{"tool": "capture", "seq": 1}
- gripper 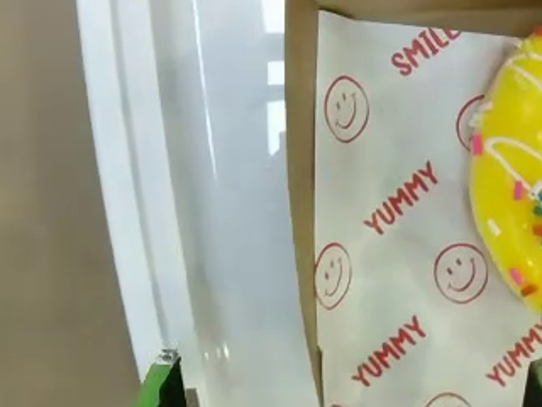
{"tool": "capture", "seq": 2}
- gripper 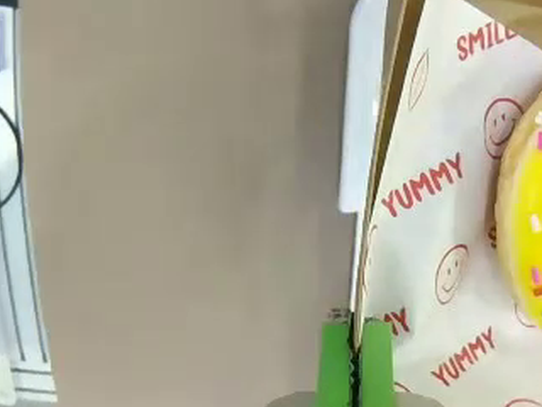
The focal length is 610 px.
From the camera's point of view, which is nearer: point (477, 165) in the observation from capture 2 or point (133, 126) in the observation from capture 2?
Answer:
Point (477, 165) in the observation from capture 2
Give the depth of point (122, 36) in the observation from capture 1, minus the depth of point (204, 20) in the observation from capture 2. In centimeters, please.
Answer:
-28.2 centimetres
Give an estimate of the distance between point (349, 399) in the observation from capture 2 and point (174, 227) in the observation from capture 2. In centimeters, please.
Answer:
37.7 centimetres
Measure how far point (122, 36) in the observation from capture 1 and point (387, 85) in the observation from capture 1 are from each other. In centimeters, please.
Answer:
7.3 centimetres
